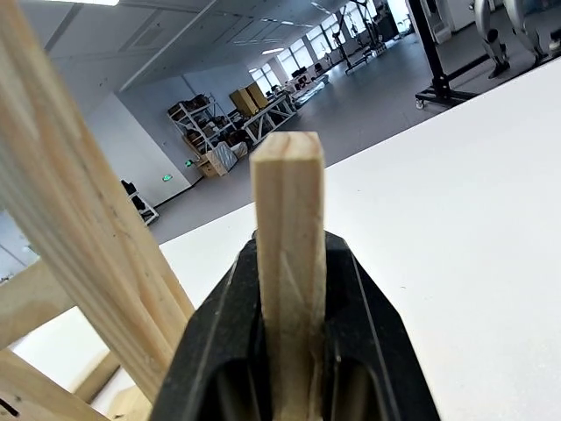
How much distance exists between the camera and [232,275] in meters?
0.067

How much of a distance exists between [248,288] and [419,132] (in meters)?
0.357

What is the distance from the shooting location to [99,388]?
0.266 metres

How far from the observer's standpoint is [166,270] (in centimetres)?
11.6

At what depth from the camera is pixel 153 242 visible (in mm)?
115

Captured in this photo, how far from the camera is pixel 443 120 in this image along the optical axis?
1.088 feet

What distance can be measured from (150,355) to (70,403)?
0.341ft

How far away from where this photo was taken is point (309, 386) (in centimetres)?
6.4

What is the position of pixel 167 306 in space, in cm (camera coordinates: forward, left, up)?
(11.0, 5.1, -3.4)

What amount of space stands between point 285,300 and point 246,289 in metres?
0.011

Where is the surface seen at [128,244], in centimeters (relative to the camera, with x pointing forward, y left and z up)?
(10.1, 6.1, -0.8)

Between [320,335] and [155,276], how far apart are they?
0.079 m

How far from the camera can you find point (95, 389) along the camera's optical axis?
0.265m

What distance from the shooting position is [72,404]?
0.499ft

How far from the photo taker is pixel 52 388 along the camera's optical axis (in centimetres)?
14.5

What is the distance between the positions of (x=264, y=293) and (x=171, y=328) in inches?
2.86

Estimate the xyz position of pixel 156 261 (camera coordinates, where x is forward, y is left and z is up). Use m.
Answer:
(0.112, 0.057, -0.016)
